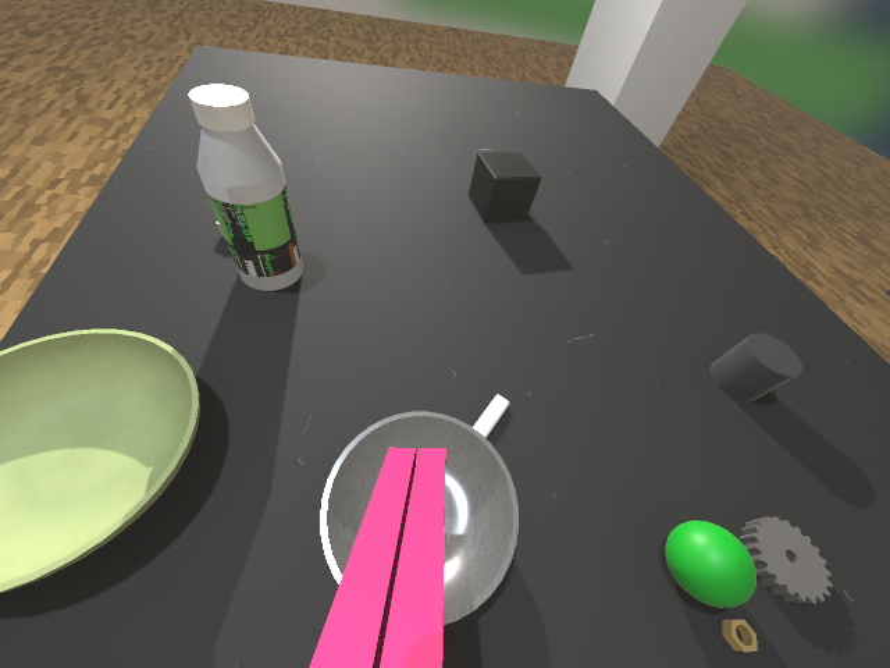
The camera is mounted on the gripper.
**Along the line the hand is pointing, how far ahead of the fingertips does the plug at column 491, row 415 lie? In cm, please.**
11.8 cm

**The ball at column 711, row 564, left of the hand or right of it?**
Right

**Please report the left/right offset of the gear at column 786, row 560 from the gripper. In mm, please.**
209 mm right

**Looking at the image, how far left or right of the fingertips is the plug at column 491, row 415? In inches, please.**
1.6 in right

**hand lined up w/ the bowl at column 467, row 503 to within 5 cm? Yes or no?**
No

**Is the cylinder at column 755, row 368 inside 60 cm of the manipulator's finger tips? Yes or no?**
Yes

